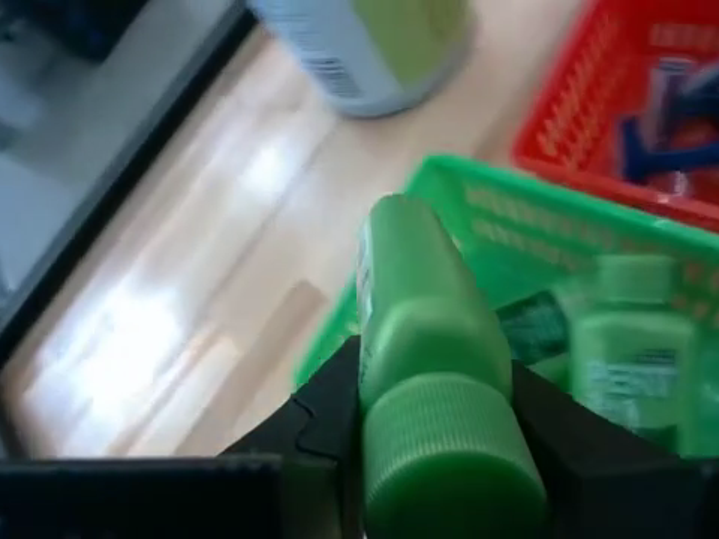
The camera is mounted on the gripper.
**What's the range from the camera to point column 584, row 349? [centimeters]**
15.9 centimeters

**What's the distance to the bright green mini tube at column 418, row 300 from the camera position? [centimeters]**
7.7 centimeters

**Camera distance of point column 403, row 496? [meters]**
0.058 meters

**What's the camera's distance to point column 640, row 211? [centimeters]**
15.7 centimeters

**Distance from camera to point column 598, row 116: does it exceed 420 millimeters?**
no

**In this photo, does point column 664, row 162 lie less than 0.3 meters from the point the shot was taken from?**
yes

